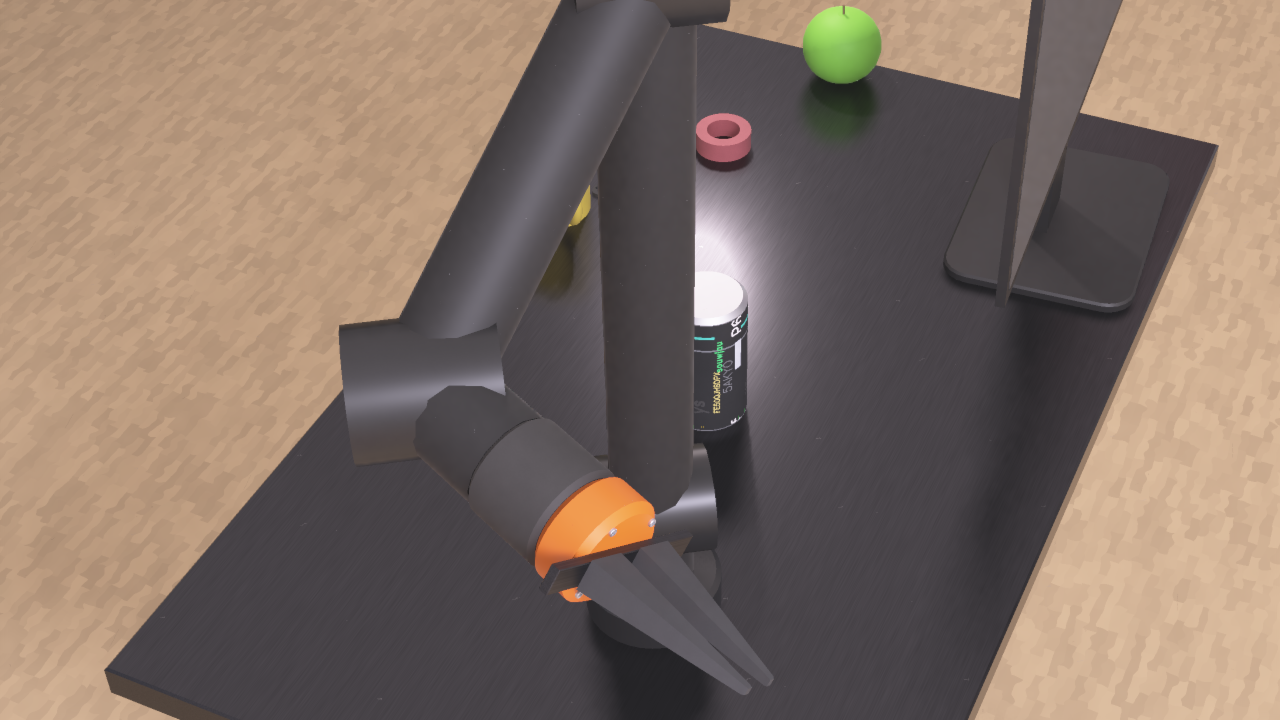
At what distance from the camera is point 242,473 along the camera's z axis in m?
2.627

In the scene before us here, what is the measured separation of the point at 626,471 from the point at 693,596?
370 millimetres

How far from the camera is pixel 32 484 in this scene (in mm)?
2622

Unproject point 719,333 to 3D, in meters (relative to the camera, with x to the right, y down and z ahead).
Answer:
(0.062, -0.021, 1.574)

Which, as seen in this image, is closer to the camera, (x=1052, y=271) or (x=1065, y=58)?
(x=1065, y=58)

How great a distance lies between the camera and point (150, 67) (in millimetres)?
3347

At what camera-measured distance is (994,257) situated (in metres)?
1.791

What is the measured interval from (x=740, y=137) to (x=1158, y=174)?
15.45 inches

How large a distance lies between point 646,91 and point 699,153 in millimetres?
805

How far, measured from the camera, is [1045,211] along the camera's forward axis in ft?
5.905

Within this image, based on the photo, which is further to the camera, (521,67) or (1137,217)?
(521,67)

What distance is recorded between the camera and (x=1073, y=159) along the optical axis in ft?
6.221

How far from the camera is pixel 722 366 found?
62.92 inches

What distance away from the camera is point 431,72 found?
3315 millimetres

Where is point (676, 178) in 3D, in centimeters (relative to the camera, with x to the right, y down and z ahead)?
(2.2, -10.7, 118.7)

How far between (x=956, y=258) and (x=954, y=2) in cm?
174.2
